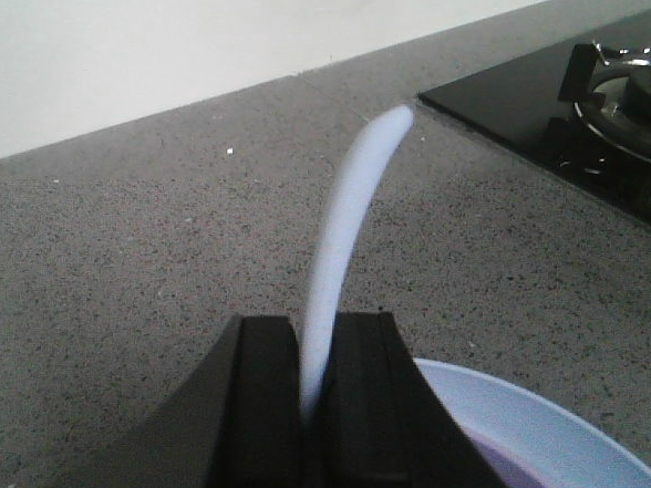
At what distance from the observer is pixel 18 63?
375 millimetres

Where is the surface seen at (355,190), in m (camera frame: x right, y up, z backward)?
(0.006, 0.010, -0.100)

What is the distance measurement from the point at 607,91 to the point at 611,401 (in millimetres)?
278

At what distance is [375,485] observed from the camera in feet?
0.232

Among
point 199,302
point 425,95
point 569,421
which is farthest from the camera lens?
point 425,95

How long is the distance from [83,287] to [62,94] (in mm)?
173

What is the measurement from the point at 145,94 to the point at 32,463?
30.2 centimetres

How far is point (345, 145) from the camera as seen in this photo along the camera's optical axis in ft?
1.472

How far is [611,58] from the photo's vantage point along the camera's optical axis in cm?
42.1

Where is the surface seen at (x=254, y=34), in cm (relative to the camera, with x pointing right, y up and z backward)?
(-6.4, 18.7, -48.0)

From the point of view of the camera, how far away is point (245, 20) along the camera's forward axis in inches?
18.37

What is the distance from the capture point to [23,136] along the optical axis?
1.338 feet

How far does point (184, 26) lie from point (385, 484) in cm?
43.7

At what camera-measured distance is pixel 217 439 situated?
72 millimetres

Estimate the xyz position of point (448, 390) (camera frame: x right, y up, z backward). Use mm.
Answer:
(52, -62, -237)

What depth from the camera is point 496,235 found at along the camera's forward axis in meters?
0.369

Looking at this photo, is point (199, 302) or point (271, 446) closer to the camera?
point (271, 446)

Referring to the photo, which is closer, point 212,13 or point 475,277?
point 475,277

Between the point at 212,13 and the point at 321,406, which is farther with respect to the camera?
the point at 212,13

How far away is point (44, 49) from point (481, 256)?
0.333 metres

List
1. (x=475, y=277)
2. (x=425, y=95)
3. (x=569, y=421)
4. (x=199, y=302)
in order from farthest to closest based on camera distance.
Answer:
(x=425, y=95)
(x=475, y=277)
(x=199, y=302)
(x=569, y=421)

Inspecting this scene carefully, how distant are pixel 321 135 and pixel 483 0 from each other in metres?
0.335

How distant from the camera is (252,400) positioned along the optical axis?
3.46 inches
